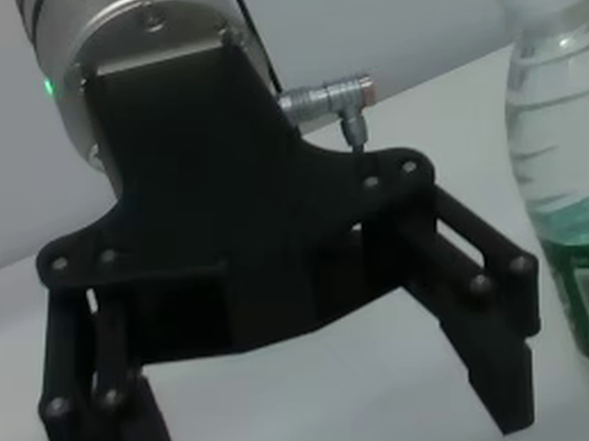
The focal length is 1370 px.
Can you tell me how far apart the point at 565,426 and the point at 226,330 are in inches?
9.46

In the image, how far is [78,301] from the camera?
31.7 cm

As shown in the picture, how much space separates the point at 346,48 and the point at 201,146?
22.30 inches

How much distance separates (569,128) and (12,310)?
0.44 metres

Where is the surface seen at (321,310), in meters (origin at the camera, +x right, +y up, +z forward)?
(0.006, -0.021, 0.320)

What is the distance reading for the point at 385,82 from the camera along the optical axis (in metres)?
0.90

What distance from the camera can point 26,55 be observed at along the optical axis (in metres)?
0.83

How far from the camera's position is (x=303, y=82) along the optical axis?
888 millimetres

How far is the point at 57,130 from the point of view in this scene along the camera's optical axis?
2.799 ft

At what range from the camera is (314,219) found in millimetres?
313

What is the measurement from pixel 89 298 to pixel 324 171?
61 mm

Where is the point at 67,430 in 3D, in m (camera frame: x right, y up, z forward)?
(-0.048, -0.045, 0.298)

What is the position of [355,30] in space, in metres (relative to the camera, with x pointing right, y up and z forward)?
(0.039, 0.121, 0.879)

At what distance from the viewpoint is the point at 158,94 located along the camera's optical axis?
33.8 centimetres

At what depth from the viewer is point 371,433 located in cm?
56.1

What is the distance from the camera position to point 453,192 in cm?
72.2
